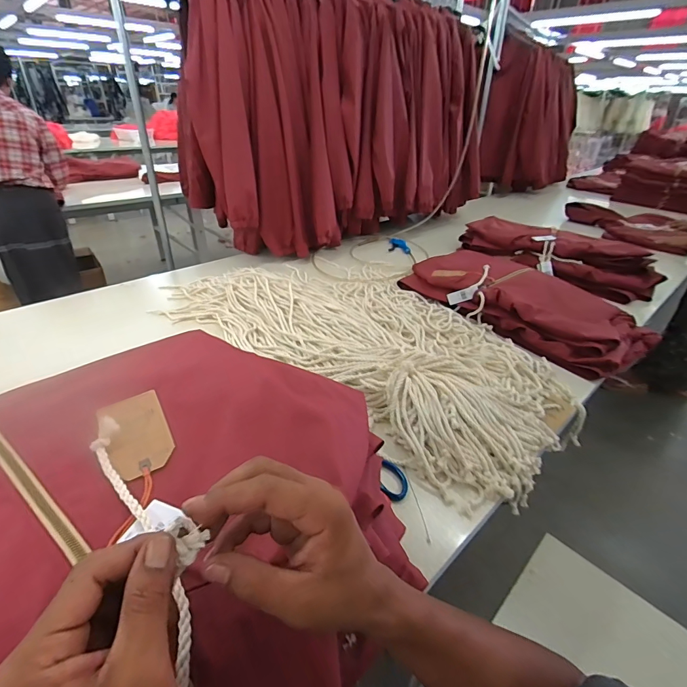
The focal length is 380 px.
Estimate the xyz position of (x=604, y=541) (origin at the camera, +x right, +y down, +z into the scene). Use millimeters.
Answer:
(959, 730, 1427)

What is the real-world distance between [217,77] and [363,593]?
1304 mm

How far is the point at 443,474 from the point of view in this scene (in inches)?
24.64

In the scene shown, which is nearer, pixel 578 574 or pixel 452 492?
pixel 452 492

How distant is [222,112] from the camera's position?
3.668ft

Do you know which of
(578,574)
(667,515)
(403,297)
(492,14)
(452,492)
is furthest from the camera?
(492,14)

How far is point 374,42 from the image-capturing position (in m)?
1.336

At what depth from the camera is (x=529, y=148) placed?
232.4cm

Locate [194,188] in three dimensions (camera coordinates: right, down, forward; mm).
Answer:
(-503, -523, 1273)

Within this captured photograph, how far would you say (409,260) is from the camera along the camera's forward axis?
1441 mm

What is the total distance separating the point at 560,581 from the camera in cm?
78.6

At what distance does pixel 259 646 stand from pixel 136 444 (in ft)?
0.684

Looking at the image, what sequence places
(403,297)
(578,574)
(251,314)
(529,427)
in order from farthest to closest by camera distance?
(403,297) > (251,314) > (578,574) > (529,427)

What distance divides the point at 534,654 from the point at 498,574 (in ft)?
3.775

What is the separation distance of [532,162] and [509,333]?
6.432 feet

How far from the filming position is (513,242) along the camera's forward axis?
141.3 centimetres

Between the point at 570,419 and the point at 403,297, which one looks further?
the point at 403,297

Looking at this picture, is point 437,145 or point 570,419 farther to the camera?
point 437,145

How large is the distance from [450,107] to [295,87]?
747mm

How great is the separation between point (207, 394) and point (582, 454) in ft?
4.936

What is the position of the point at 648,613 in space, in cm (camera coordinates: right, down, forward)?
(57.3, 50.6, 73.0)

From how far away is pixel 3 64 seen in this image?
1767 millimetres

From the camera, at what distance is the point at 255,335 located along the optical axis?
0.947 meters
